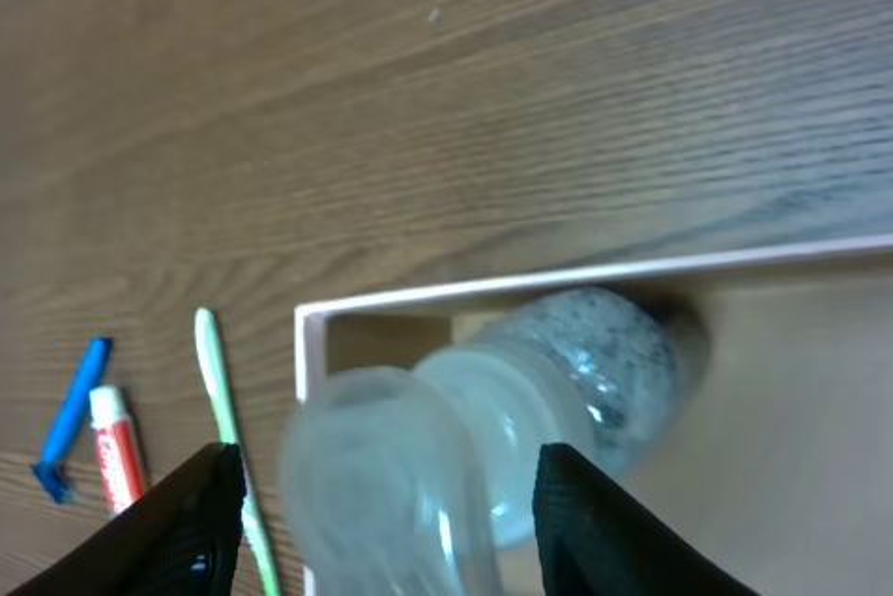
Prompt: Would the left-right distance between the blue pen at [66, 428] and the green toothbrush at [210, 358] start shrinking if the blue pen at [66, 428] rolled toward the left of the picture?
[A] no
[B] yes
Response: [A] no

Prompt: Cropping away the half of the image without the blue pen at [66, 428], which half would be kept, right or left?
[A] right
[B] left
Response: [B] left

